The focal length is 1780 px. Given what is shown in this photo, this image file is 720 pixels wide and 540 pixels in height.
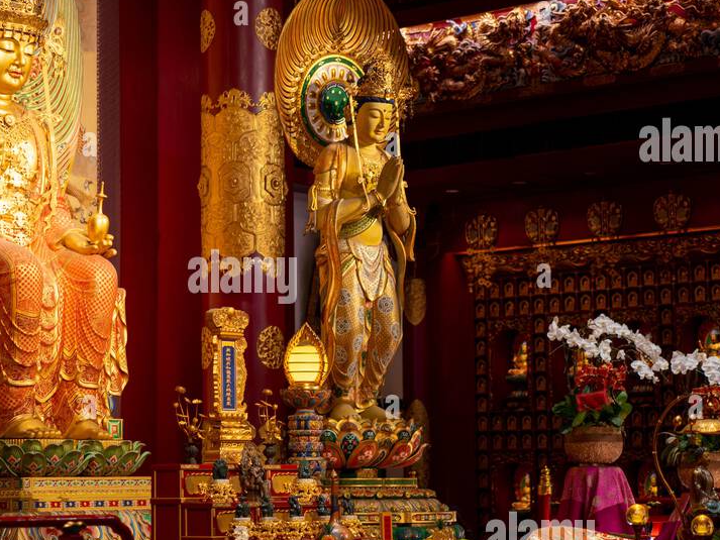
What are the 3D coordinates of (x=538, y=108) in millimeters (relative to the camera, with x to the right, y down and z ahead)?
(984, -891, 9946)

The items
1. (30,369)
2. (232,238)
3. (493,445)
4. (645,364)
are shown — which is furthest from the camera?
(493,445)

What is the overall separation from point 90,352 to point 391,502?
1.53m

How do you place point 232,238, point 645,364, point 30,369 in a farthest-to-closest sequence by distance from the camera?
point 232,238 → point 30,369 → point 645,364

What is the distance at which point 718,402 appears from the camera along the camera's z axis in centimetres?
640

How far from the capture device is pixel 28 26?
7890 mm

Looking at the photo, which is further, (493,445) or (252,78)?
(493,445)

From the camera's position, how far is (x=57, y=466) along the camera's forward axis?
707 centimetres

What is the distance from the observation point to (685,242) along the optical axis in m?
10.2

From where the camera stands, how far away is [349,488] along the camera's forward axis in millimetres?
8004

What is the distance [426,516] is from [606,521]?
5.47ft

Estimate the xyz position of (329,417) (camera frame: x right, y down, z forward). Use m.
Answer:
(-0.14, 0.69, 8.36)

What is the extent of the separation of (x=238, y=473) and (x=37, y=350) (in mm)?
1015

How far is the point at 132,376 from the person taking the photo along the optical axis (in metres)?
9.54

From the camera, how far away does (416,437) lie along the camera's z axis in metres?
8.45

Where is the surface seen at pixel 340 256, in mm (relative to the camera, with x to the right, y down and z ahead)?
(-91, -62, 8456)

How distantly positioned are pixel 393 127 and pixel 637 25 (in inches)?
63.9

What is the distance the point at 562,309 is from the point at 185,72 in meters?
2.69

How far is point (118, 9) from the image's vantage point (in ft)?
31.4

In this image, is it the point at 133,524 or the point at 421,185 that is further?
the point at 421,185

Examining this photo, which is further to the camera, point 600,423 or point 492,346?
point 492,346

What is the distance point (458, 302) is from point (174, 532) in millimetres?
4138

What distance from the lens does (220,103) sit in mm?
9190
